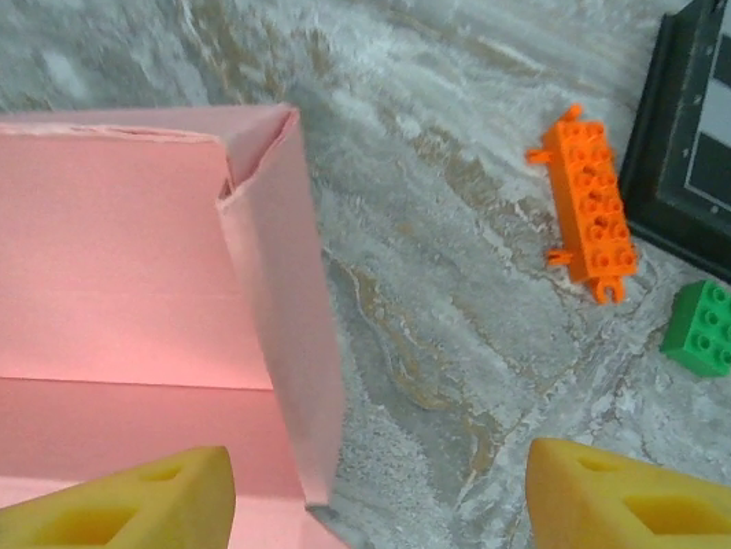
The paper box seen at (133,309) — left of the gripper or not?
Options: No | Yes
Yes
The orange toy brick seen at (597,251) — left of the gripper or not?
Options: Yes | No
No
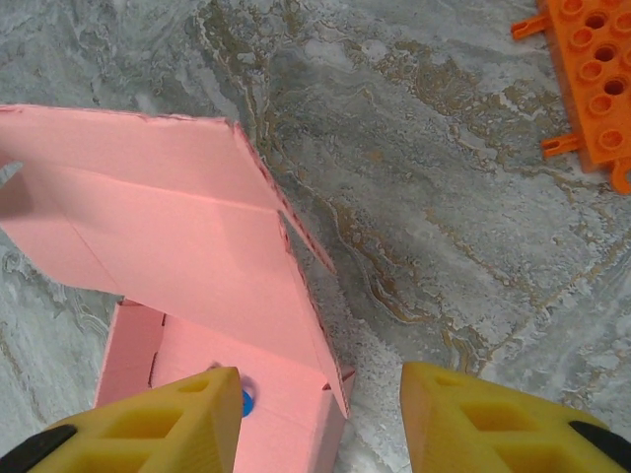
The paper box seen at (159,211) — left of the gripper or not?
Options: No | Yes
Yes
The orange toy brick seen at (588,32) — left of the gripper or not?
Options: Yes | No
No
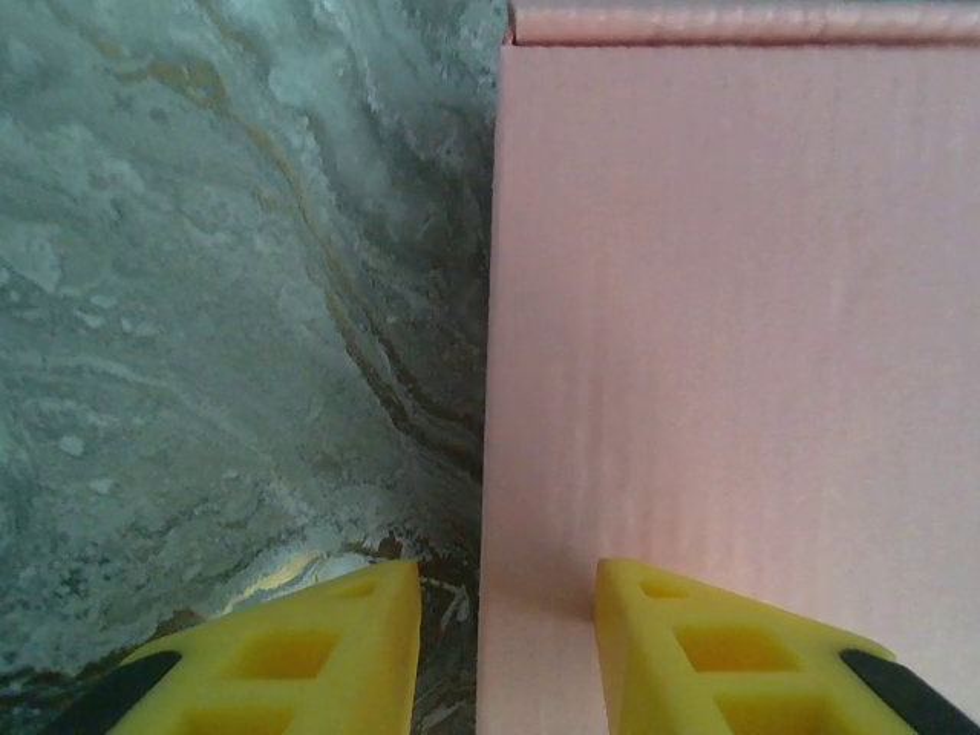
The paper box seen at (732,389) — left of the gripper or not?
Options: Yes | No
No
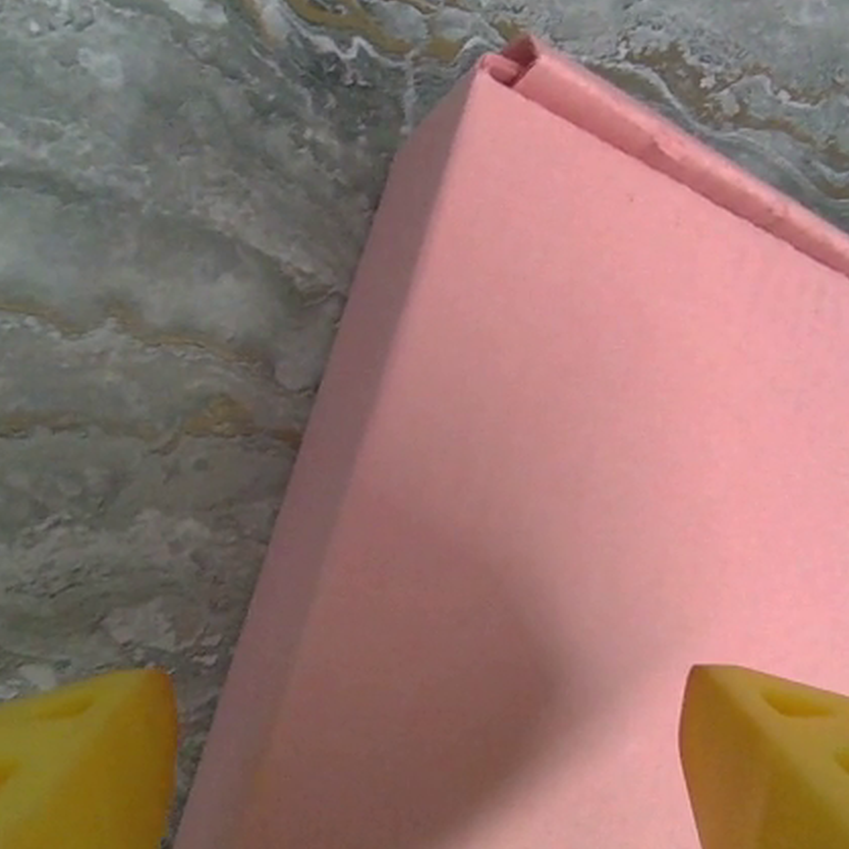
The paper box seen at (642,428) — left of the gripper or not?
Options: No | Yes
No
